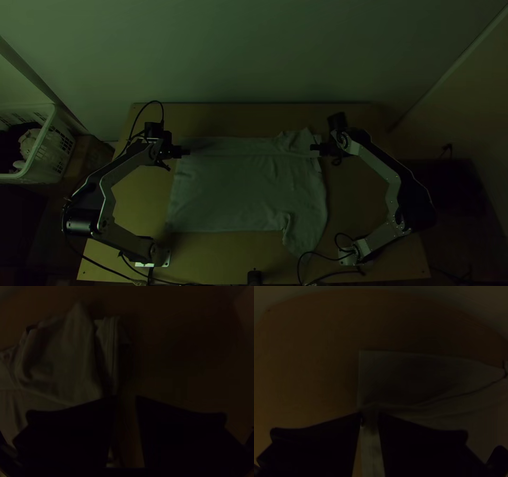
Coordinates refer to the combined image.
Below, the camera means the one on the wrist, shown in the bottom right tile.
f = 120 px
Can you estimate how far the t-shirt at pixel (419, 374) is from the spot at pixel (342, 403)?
approx. 98mm

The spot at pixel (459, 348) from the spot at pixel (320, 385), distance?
approx. 262mm

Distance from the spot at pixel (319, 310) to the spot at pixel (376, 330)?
approx. 129mm

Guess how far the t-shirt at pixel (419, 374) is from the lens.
approx. 139mm

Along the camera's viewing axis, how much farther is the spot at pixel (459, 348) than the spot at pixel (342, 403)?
approx. 68mm

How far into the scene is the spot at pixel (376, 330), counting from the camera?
approx. 187mm

